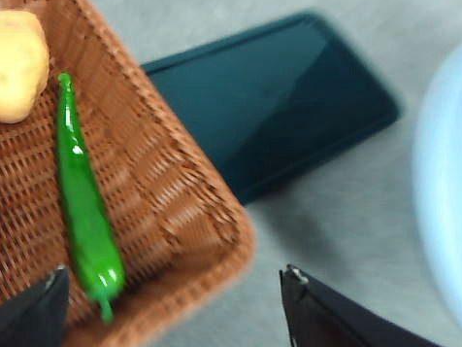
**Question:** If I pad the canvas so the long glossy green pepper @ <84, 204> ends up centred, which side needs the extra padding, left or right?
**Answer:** left

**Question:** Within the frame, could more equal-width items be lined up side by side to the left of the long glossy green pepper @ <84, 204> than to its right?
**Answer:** no

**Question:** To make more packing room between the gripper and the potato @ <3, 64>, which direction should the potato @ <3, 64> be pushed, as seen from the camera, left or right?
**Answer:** left

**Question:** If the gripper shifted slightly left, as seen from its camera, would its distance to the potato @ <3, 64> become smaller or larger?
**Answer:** smaller

